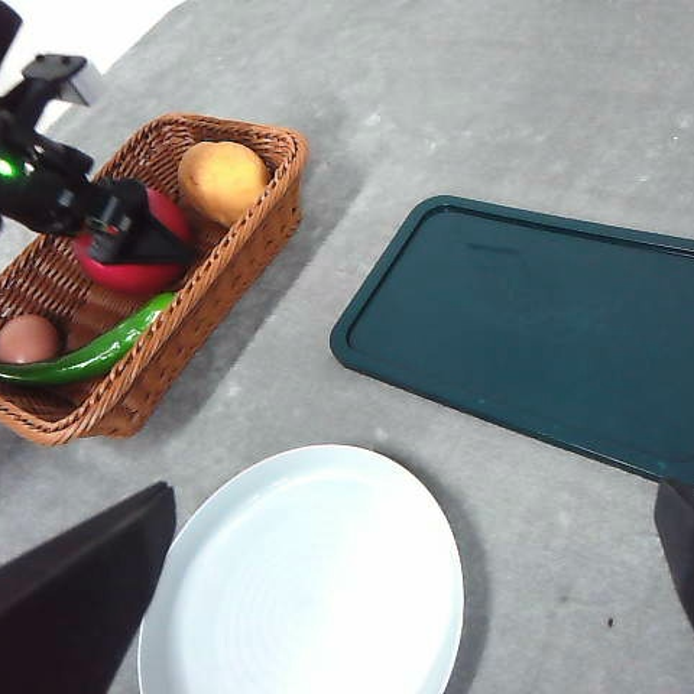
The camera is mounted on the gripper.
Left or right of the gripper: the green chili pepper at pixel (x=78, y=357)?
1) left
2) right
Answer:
1
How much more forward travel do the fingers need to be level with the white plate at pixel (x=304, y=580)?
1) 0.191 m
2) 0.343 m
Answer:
1
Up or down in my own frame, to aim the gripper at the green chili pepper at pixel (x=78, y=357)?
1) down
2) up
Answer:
1
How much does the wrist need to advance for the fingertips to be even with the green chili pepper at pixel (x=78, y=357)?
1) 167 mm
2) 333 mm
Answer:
2
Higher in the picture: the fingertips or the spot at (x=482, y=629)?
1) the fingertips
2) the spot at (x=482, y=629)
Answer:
1
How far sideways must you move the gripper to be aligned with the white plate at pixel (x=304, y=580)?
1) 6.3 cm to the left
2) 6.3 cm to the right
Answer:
1
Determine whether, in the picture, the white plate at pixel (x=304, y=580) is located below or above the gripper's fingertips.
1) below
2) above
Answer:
1
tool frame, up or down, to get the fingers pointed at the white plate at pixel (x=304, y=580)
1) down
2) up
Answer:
1
